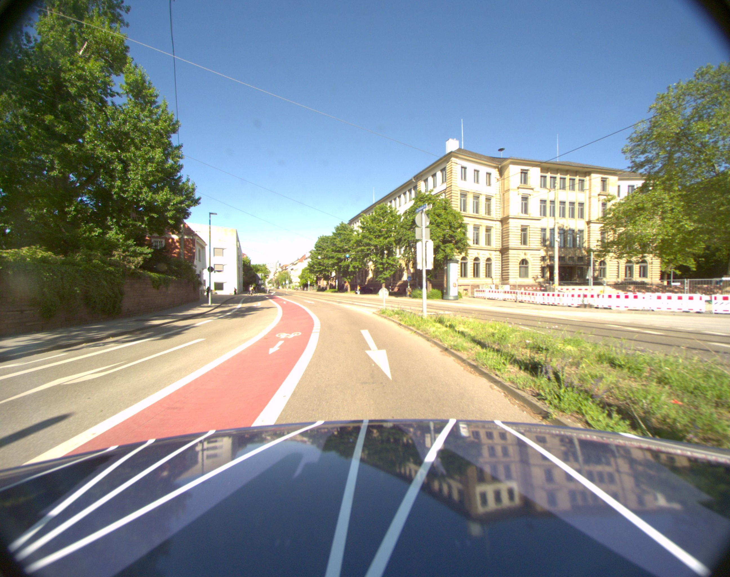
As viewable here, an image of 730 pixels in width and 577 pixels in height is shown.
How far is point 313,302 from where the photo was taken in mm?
26791

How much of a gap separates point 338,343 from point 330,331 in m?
2.02

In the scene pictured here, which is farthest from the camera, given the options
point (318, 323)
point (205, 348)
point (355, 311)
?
point (355, 311)

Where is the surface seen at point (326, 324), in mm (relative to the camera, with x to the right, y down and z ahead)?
(-1805, 1505, 11668)

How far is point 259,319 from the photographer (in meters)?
14.2

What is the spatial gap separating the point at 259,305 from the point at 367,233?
68.9ft

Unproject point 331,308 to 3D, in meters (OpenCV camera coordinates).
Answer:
(-2.71, 1.33, 19.70)

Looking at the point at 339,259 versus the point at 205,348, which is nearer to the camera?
the point at 205,348

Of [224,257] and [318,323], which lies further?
[224,257]

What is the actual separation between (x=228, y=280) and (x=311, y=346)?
173ft

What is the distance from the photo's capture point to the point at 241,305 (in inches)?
978

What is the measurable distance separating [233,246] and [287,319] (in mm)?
46566

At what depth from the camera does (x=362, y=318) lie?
13404 millimetres

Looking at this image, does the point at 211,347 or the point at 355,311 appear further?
the point at 355,311

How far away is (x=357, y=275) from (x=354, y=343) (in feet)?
196

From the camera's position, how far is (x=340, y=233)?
55.5m

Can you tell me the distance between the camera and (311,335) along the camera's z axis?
9.15 m

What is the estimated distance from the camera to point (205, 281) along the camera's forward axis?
169ft

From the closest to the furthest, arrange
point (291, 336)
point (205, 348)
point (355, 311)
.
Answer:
1. point (205, 348)
2. point (291, 336)
3. point (355, 311)

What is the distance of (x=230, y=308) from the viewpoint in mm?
22552

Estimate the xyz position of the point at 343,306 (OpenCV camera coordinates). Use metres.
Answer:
(-1.91, 1.25, 21.10)

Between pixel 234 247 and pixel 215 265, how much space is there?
5.22m

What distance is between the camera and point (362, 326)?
10.6 m
